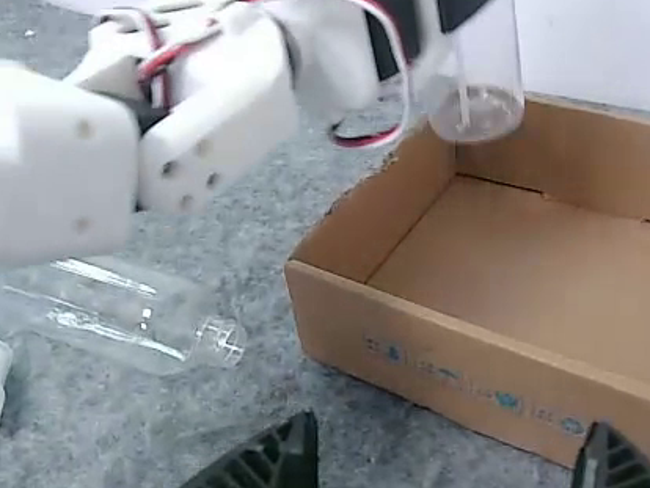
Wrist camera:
Can you tell how far point (445,256) is from the camera (centimetres)? Number only. Answer: 39.5
Judging from the image, how far is point (460,314) from point (642,76) (centimetres)? Number only. Answer: 24.6
What's the depth of point (319,283) in this frame (centimetres)? Number only. Answer: 30.1
